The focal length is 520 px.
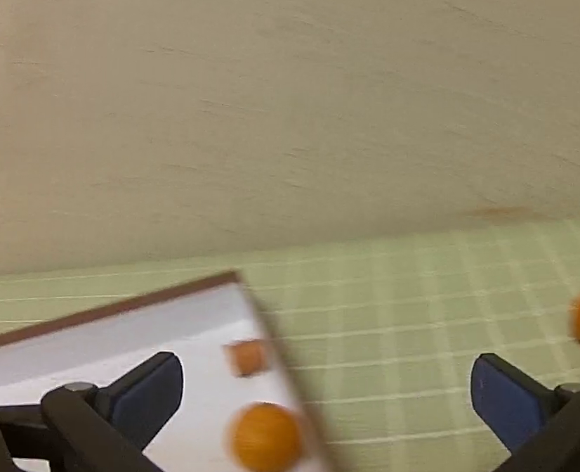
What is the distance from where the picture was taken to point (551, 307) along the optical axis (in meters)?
0.35

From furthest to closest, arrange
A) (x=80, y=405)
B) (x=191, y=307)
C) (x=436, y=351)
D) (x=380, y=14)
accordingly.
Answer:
(x=380, y=14) > (x=191, y=307) > (x=436, y=351) > (x=80, y=405)

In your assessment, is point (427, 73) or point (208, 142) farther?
point (208, 142)

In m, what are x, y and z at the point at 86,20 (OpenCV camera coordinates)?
(-0.200, -0.205, 0.448)

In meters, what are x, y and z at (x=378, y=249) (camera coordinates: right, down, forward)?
(0.080, 0.012, 0.474)

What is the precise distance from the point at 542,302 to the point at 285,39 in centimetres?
31.0

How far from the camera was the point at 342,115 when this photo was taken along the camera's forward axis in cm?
47.1

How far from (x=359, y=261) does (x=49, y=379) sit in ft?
0.93

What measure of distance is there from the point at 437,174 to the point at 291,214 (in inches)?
5.83

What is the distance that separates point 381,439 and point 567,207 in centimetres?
34.4

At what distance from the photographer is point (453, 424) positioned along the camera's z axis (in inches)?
10.97

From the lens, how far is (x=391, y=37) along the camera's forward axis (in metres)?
0.44

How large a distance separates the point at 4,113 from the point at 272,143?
0.967 feet

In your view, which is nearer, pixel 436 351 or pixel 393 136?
pixel 436 351

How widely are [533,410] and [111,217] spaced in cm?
50.1

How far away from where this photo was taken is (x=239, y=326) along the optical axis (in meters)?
0.40

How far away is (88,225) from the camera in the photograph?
54.1 cm

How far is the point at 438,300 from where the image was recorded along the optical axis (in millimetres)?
391

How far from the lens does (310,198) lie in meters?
0.51

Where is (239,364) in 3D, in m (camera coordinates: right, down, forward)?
(-0.034, 0.085, 0.342)

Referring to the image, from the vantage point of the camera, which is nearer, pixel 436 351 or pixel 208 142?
pixel 436 351

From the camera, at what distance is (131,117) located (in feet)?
1.60

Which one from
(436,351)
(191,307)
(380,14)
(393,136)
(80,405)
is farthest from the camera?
(393,136)
